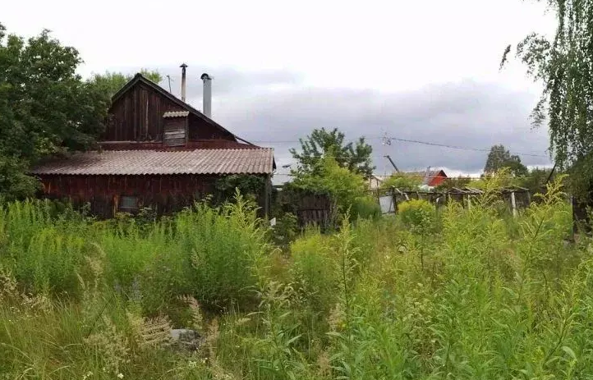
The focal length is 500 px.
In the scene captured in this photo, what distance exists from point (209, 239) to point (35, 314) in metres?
1.80

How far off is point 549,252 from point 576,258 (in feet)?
5.20

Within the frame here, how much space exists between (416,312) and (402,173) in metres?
33.8

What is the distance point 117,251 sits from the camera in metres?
5.63

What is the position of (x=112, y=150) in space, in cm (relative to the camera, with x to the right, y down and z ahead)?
(-850, -181, 2277)

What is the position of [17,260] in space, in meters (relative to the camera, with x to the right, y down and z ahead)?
(-3.24, 0.82, 5.65)

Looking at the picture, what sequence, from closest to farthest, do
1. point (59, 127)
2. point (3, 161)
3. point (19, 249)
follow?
point (19, 249) → point (3, 161) → point (59, 127)

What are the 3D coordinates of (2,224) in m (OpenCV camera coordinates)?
(-4.08, 0.48, 6.75)

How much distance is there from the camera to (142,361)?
3.36m

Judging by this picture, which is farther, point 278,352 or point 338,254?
point 338,254

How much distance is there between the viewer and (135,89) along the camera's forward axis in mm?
23725

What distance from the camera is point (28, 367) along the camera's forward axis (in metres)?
3.16

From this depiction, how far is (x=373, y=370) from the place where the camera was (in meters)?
1.89

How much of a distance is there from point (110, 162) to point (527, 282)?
19.5 m

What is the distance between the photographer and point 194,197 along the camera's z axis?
17.5 meters

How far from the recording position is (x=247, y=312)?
468 centimetres

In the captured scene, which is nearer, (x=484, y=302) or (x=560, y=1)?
(x=484, y=302)

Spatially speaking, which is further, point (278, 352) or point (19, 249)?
point (19, 249)

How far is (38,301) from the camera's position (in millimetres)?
3843

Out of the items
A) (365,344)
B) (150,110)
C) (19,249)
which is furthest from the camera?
(150,110)

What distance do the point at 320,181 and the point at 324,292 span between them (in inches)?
626

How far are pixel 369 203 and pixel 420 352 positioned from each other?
58.8ft

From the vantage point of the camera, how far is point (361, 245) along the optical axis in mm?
6359
